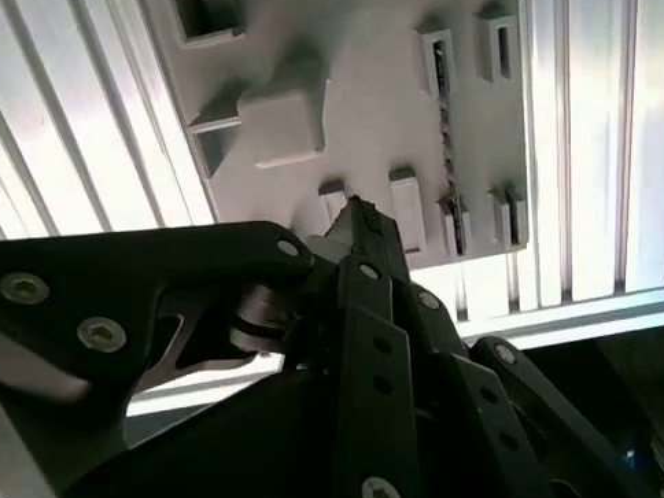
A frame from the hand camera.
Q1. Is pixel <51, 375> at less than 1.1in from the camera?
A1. nope

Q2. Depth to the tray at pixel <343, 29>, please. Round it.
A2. 13in

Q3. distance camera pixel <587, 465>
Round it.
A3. 4in

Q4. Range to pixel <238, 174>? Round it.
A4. 14in

